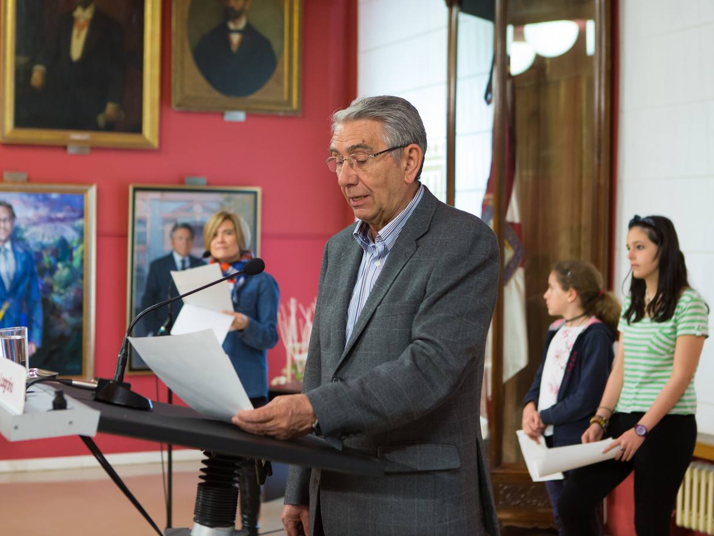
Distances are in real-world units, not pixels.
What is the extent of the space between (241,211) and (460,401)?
17.3ft

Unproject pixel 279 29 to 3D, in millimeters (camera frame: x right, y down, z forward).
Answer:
(-624, -1915, 6877)

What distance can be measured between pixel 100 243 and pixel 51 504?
80.2 inches

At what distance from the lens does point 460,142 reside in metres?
5.05

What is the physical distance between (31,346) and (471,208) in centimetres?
347

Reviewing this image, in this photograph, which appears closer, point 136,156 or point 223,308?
point 223,308

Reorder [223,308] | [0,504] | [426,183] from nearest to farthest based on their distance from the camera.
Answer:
[223,308]
[0,504]
[426,183]

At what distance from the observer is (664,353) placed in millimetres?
3432

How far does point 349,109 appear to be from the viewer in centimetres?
188

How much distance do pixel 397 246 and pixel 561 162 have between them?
11.2 ft

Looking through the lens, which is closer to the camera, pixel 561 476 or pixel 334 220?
pixel 561 476

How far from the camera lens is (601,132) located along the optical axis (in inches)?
189

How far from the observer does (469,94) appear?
16.6 feet

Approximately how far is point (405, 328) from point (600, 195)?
331 cm

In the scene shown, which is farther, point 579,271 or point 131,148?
point 131,148

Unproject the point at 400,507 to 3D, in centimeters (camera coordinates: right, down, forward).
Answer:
(9, 49, 176)

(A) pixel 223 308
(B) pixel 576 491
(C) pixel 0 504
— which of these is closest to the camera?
(B) pixel 576 491

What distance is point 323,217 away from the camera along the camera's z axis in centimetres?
720

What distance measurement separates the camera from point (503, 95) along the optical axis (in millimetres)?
4835

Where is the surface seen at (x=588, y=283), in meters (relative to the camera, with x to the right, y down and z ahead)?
(1.06, 0.07, 3.95)

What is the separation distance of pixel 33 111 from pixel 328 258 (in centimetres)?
487

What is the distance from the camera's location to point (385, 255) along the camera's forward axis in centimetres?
196

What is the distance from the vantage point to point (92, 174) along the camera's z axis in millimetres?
6563
